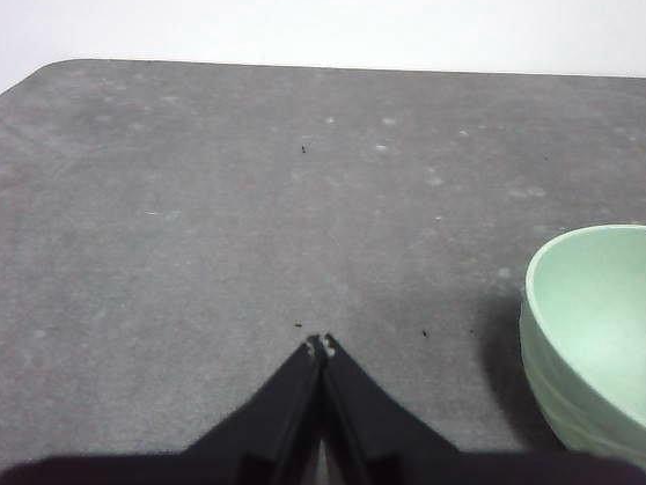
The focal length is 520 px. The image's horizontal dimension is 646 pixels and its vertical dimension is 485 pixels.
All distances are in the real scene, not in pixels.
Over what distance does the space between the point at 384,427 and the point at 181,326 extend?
236 mm

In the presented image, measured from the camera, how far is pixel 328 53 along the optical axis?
0.757m

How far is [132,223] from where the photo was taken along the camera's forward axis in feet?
1.284

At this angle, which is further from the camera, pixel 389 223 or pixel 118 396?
pixel 389 223

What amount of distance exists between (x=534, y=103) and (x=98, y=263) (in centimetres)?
55.1

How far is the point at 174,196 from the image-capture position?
1.410 feet

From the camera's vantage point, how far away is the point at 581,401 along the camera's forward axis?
0.193m

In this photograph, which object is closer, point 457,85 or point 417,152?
point 417,152

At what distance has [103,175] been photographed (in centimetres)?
45.3

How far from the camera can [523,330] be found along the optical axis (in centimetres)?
23.1

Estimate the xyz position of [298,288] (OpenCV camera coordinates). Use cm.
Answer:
(-1.6, 3.0, 33.7)

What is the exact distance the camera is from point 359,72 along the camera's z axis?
754 mm

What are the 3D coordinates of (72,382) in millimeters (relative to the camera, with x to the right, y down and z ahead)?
(-126, 71, 265)

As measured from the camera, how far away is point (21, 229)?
1.241 feet

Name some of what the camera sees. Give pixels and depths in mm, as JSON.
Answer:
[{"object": "green bowl", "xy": [613, 328], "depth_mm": 283}]

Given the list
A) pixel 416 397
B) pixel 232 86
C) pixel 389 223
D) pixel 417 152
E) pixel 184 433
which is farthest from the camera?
pixel 232 86

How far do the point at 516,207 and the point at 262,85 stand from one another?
15.18 inches

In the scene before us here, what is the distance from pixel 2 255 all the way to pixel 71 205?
71 millimetres
